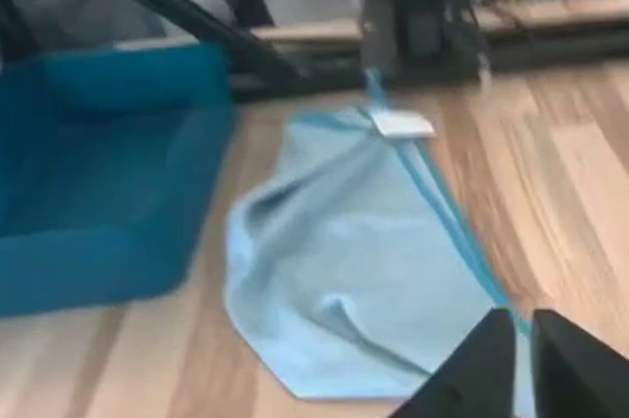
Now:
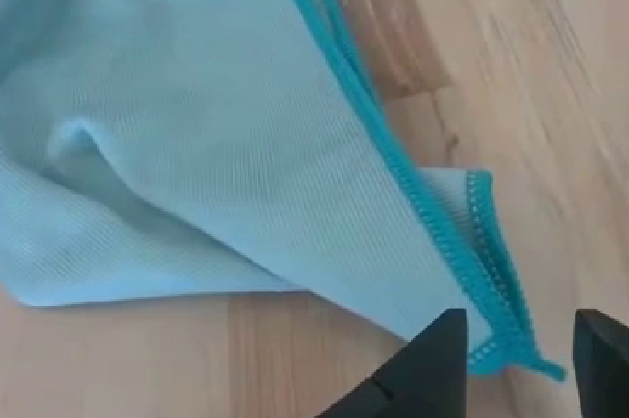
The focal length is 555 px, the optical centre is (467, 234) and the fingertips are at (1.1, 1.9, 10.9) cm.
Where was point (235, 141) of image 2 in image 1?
[422, 313]
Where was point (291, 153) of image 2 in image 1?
[455, 320]
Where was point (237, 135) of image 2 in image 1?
[423, 310]
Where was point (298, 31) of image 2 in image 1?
[457, 258]
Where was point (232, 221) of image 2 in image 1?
[429, 356]
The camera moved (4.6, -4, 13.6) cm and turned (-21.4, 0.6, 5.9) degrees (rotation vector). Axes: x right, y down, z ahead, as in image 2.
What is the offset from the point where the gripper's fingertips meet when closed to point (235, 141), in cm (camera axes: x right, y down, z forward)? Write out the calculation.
Same point in image 1: (422, 313)
Lens distortion: small
With the camera's turn undone = (422, 313) rotated by (21.4, -0.6, -5.9) degrees = (413, 108)
Parallax in x = 413 - 235 = 178 px
Pixels from centre = 413 - 467 = -54 px
Depth = (focal length * move right - pixels from centre * move ahead) / parallax = (555 * 4.6 - (-54) * 13.6) / 178 = (2553 - (-734.4)) / 178 = 3287.4 / 178 = 18.5 cm
Right of the camera = (x - centre x) * depth / focal length = (235 - 467) * 18.5 / 555 = -7.7 cm
Down from the camera = (y - centre y) * depth / focal length = (141 - 234) * 18.5 / 555 = -3.1 cm
Offset = (right, down, depth) - fingertips = (-7.7, -3.1, 18.5) - (1.1, 1.9, 10.9) = (-8.8, -5.0, 7.6) cm
Is that point where the fingertips would close? no
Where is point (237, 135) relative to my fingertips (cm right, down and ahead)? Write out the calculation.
Same point in image 1: (423, 310)
Lens distortion: small
With the camera's turn undone = (423, 310) rotated by (21.4, -0.6, -5.9) degrees = (414, 105)
Parallax in x = 414 - 237 = 177 px
Pixels from centre = 414 - 467 = -53 px
Depth = (focal length * move right - pixels from centre * move ahead) / parallax = (555 * 4.6 - (-53) * 13.6) / 177 = (2553 - (-720.8)) / 177 = 3273.8 / 177 = 18.5 cm
Right of the camera = (x - centre x) * depth / focal length = (237 - 467) * 18.5 / 555 = -7.7 cm
Down from the camera = (y - centre y) * depth / focal length = (135 - 234) * 18.5 / 555 = -3.3 cm
Offset = (right, down, depth) - fingertips = (-7.7, -3.3, 18.5) - (1.1, 1.9, 10.9) = (-8.8, -5.2, 7.6) cm
Is that point where the fingertips would close? no
